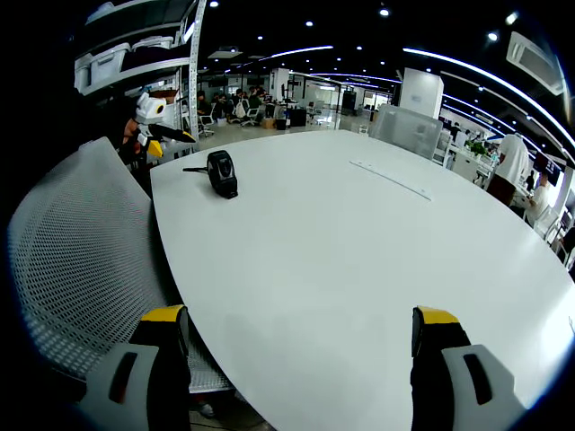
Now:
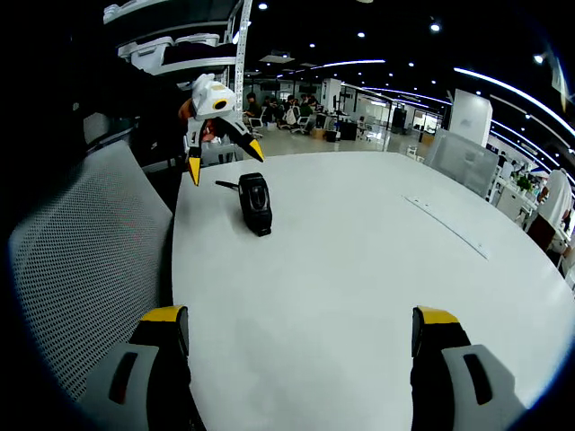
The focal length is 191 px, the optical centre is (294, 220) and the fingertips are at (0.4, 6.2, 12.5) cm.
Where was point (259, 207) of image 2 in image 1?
[226, 175]
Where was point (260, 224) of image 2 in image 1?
[228, 188]
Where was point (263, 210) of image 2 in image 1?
[230, 177]
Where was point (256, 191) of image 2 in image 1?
[223, 162]
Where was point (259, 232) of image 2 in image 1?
[228, 195]
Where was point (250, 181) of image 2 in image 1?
[217, 156]
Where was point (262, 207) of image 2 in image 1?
[229, 175]
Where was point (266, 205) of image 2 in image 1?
[232, 173]
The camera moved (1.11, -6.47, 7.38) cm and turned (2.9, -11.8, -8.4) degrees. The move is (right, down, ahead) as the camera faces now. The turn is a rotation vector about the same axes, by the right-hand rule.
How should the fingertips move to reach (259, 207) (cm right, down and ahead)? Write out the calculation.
In image 1: (226, 175)
Lens distortion: too large to triangulate
Depth ≈ 31.8 cm
Right of the camera = (x - centre x) · depth / focal length = (259 - 294) · 31.8 / 191 = -5.8 cm
Down from the camera = (y - centre y) · depth / focal length = (207 - 220) · 31.8 / 191 = -2.2 cm
Offset = (right, down, depth) - fingertips = (-5.8, -2.2, 31.8) - (0.4, 6.2, 12.5) = (-6.2, -8.4, 19.3) cm
If I closed now, would that point be between the fingertips? no
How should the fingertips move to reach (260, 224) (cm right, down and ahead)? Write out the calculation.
In image 1: (228, 188)
Lens distortion: too large to triangulate
Depth ≈ 32.2 cm
Right of the camera = (x - centre x) · depth / focal length = (260 - 294) · 32.2 / 191 = -5.7 cm
Down from the camera = (y - centre y) · depth / focal length = (224 - 220) · 32.2 / 191 = 0.7 cm
Offset = (right, down, depth) - fingertips = (-5.7, 0.7, 32.2) - (0.4, 6.2, 12.5) = (-6.1, -5.5, 19.7) cm
If I closed now, would that point be between the fingertips? no
